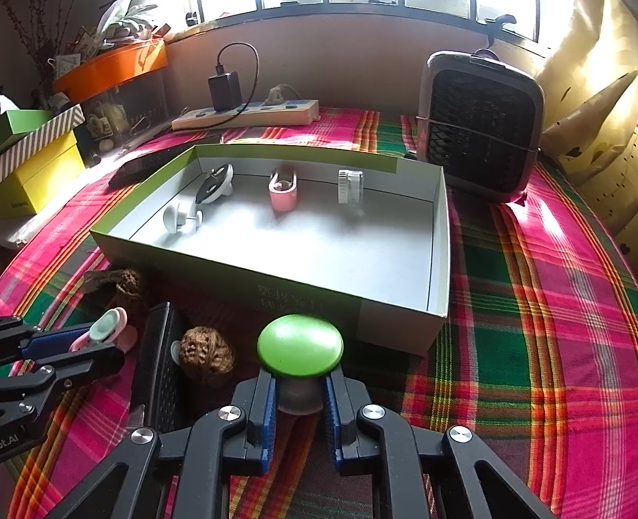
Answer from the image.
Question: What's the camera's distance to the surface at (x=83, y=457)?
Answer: Around 8.5 centimetres.

